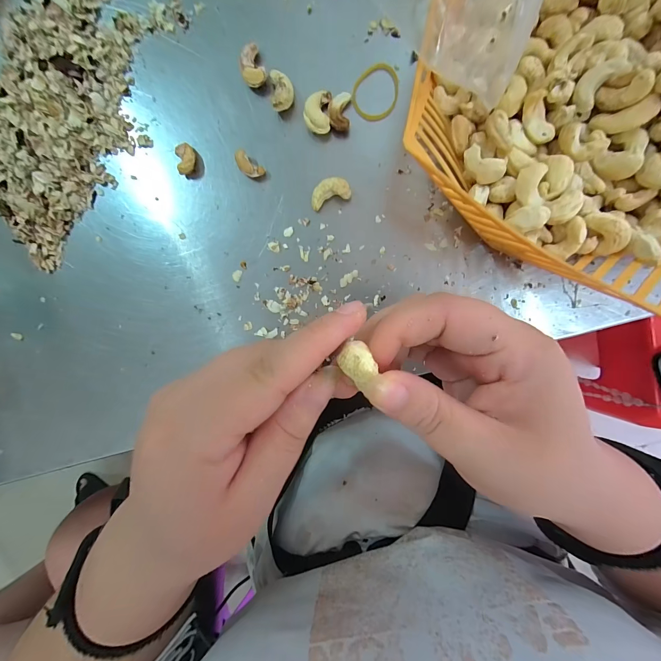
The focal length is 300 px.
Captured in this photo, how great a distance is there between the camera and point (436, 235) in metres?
0.207

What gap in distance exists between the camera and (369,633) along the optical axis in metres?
0.138

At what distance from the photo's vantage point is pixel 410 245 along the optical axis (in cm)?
21.0

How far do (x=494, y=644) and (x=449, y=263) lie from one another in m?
0.195

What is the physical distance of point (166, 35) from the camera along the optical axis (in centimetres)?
21.2

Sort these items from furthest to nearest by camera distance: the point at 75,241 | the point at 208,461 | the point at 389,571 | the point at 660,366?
the point at 660,366
the point at 75,241
the point at 389,571
the point at 208,461

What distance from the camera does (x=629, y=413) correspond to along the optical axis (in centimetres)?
44.8

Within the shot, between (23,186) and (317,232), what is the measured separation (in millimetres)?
218

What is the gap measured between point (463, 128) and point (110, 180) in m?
0.248

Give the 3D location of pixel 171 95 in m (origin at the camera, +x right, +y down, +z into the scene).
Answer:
(-0.114, -0.169, 0.216)

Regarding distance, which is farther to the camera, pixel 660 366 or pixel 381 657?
pixel 660 366

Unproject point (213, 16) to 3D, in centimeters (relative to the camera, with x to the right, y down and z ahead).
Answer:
(-8.1, -21.6, 20.8)

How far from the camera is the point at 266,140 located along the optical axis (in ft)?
0.701

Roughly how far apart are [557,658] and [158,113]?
0.370 metres

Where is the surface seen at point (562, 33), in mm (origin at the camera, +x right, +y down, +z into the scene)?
(133, -171, 174)

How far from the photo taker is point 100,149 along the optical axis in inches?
8.78

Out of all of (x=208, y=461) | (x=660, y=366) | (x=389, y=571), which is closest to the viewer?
(x=208, y=461)

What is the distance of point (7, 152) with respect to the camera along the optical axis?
218 millimetres

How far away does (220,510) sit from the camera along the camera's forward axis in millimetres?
103

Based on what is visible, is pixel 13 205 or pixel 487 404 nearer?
pixel 487 404

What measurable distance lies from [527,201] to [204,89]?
0.748 ft

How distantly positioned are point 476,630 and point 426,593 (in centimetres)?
2.6
